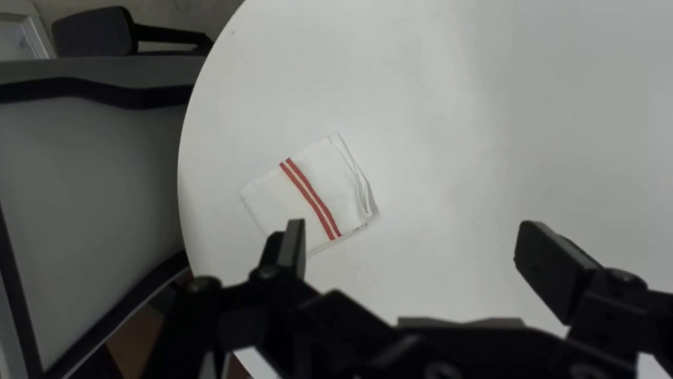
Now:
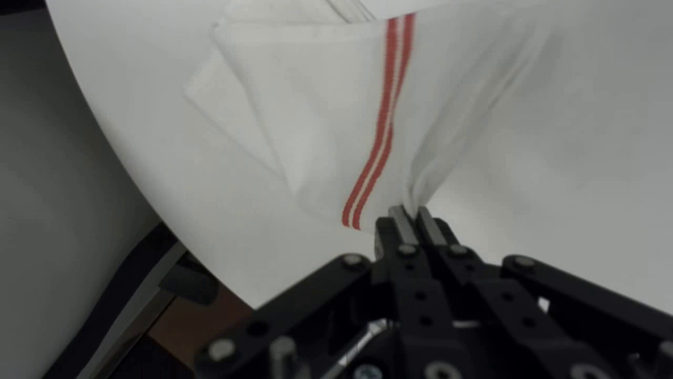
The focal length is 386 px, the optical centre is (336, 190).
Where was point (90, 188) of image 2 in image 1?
[159, 219]
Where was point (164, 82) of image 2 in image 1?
[239, 181]
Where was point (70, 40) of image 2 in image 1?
[193, 140]
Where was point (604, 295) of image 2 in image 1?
on the gripper
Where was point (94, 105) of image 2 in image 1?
[188, 174]
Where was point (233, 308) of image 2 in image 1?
hidden
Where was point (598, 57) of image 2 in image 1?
[448, 251]
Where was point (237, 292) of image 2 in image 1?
hidden
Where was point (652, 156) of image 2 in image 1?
[466, 303]
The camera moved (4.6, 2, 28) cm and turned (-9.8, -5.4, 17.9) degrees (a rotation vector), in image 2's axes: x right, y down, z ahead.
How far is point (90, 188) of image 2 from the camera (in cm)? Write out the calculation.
Match in image 1: (159, 219)
Lens distortion: small
Without the rotation = (159, 219) rotated by (9.8, 5.4, -17.9) degrees = (209, 199)
Disparity in x = 209 − 90 = 119 px
Pixels from centre = 209 − 336 = -127 px
Depth = (focal length × move right − pixels from centre × move ahead) ÷ disparity = (386 × 4.6 − (-127) × 28) ÷ 119 = (1775.6 − (-3556)) ÷ 119 = 5331.6 ÷ 119 = 44.8 cm
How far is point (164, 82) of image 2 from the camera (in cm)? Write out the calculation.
Match in image 1: (239, 181)
Lens distortion: small
Without the rotation = (239, 181) rotated by (9.8, 5.4, -17.9) degrees = (267, 141)
Disparity in x = 267 − 164 = 103 px
Pixels from centre = 267 − 336 = -69 px
Depth = (focal length × move right − pixels from centre × move ahead) ÷ disparity = (386 × 4.6 − (-69) × 28) ÷ 103 = (1775.6 − (-1932)) ÷ 103 = 3707.6 ÷ 103 = 36.0 cm
